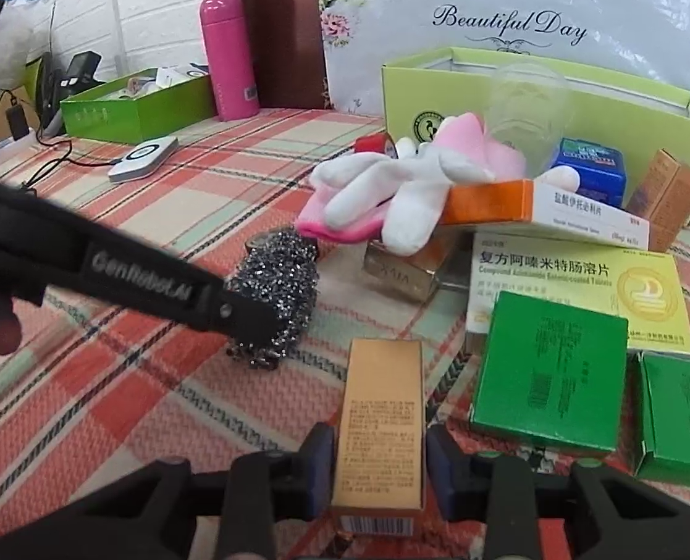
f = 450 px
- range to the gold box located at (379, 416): 5.3in.
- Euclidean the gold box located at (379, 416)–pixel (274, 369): 3.7in.
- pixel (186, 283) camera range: 4.9in.
